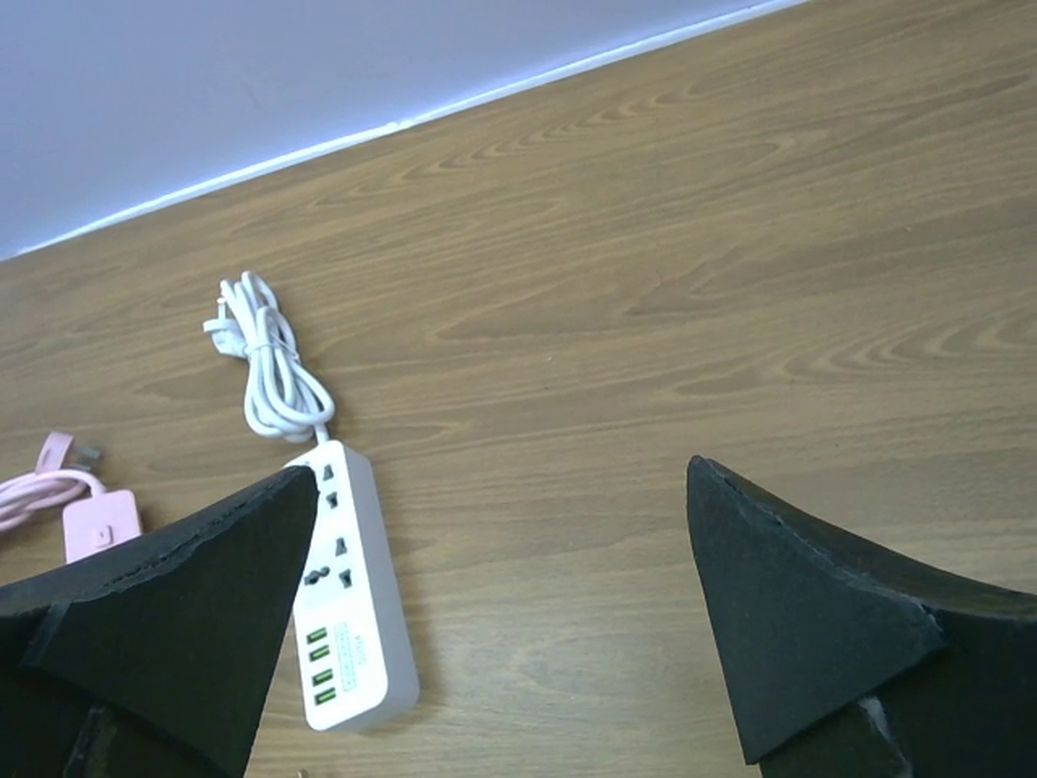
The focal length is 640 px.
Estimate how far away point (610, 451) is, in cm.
35.3
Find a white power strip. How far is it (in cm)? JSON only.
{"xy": [358, 668], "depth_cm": 31.6}
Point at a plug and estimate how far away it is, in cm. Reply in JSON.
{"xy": [99, 522], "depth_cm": 43.2}
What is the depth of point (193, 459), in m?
0.478
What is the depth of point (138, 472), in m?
0.495
